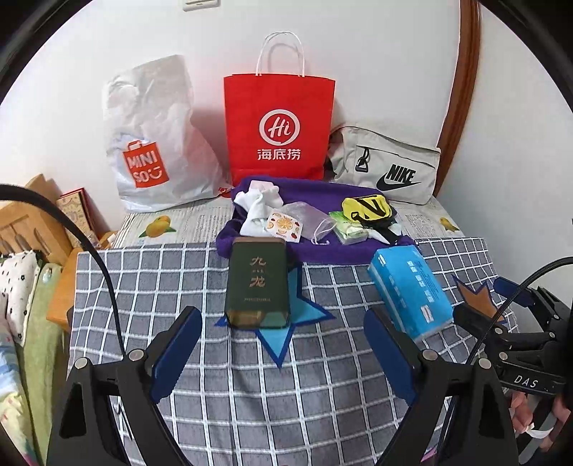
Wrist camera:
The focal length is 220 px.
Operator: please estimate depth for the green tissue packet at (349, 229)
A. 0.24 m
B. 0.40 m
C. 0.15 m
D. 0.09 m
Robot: B
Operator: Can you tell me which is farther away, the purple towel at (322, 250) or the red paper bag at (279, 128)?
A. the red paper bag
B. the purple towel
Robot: A
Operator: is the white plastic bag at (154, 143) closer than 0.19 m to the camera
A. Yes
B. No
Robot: B
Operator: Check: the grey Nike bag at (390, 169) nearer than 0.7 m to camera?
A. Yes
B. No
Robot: A
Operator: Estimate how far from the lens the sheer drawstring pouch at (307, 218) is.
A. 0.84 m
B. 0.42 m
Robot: B
